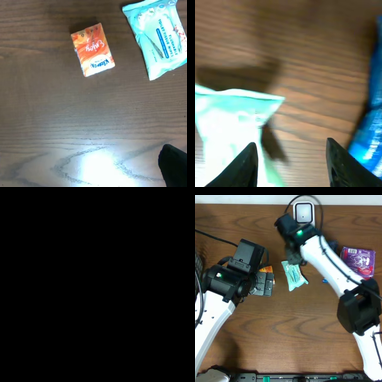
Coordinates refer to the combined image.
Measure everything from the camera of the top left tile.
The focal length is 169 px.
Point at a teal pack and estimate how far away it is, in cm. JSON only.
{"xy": [163, 40], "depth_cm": 28.5}
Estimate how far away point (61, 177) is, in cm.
31.1
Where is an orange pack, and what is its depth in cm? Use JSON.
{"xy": [92, 49], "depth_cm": 27.1}
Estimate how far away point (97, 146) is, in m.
0.305
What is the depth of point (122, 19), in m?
0.297
